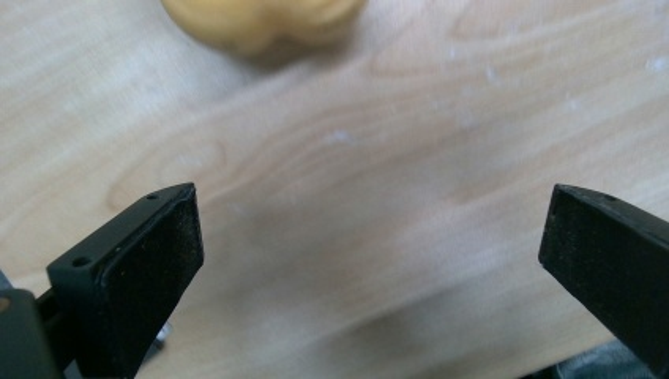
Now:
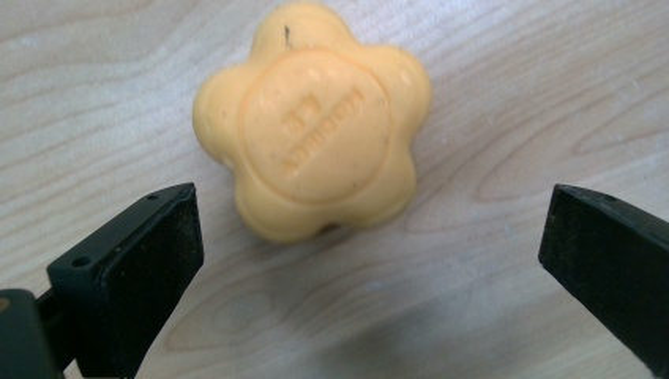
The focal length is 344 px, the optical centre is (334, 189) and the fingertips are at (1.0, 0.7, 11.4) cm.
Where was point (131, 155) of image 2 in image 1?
out of view
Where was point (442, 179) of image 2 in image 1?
[414, 9]
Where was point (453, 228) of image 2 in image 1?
[428, 70]
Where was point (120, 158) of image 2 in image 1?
out of view
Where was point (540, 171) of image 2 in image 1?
[528, 3]
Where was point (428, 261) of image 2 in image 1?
[399, 110]
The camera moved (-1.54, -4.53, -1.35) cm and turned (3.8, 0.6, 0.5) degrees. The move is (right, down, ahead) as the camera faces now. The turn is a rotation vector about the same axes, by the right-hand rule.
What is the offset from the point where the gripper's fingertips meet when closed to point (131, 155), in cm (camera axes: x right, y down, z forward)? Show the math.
Same point in image 1: out of view, so can't triangulate
Depth ≈ 11.9 cm
Right of the camera = (x - centre x) * depth / focal length = (131 - 334) * 11.9 / 344 = -7.0 cm
Down from the camera = (y - centre y) * depth / focal length = (155 - 189) * 11.9 / 344 = -1.2 cm
From the fingertips = (right, down, depth) - fingertips = (-7.0, -1.2, 11.9) - (1.0, 0.7, 11.4) = (-8.0, -1.9, 0.5) cm
Between the fingers? no
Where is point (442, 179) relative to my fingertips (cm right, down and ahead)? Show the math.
Same point in image 1: (414, 9)
Lens distortion: small
Corrected for the turn = (414, 9) rotated by (-3.8, -0.6, -0.5) degrees = (406, 37)
Disparity in y = 37 - 179 = -142 px
Pixels from centre = 37 - 189 = -152 px
Depth = (focal length * move down - pixels from centre * move ahead) / disparity = (344 * (-4.53) - (-152) * (-1.35)) / (-142) = (-1558.32 - 205.2) / (-142) = -1763.52 / (-142) = 12.4 cm
Right of the camera = (x - centre x) * depth / focal length = (442 - 334) * 12.4 / 344 = 3.9 cm
Down from the camera = (y - centre y) * depth / focal length = (179 - 189) * 12.4 / 344 = -0.4 cm
From the fingertips = (right, down, depth) - fingertips = (3.9, -0.4, 12.4) - (1.0, 0.7, 11.4) = (2.9, -1.1, 1.0) cm
Between the fingers? maybe
